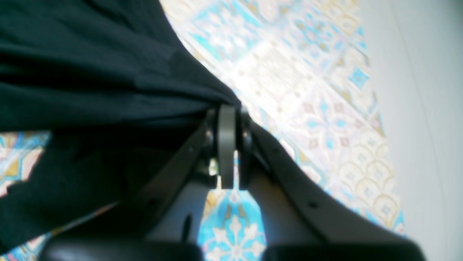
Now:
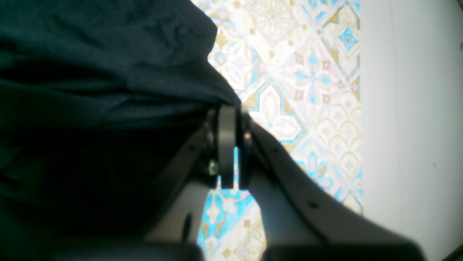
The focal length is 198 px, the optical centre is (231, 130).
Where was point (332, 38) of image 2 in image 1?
[341, 81]
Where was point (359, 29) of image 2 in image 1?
[368, 66]
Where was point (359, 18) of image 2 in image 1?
[367, 56]
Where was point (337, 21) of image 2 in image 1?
[343, 64]
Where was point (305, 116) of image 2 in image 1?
[323, 163]
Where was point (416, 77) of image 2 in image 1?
[449, 97]
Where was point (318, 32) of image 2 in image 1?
[324, 78]
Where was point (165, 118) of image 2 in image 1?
hidden
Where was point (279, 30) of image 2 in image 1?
[284, 86]
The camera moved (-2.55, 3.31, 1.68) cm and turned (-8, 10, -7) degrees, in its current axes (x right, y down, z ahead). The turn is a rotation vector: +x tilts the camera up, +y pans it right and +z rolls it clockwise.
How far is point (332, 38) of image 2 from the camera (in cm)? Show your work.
In image 1: (341, 81)
Lens distortion: small
With the camera's turn undone = (341, 81) rotated by (8, -10, 7) degrees = (309, 67)
Parallax in y = 67 - 38 = 29 px
Pixels from centre = 67 - 130 = -63 px
Depth = (focal length * move down - pixels from centre * move ahead) / parallax = (198 * 3.31 - (-63) * 1.68) / 29 = (655.38 - (-105.84)) / 29 = 761.22 / 29 = 26.2 cm
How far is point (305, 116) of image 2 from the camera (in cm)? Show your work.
In image 1: (323, 163)
Lens distortion: small
With the camera's turn undone = (323, 163) rotated by (8, -10, 7) degrees = (280, 142)
Parallax in y = 142 - 116 = 26 px
Pixels from centre = 142 - 130 = 12 px
Depth = (focal length * move down - pixels from centre * move ahead) / parallax = (198 * 3.31 - 12 * 1.68) / 26 = (655.38 - 20.16) / 26 = 635.22 / 26 = 24.4 cm
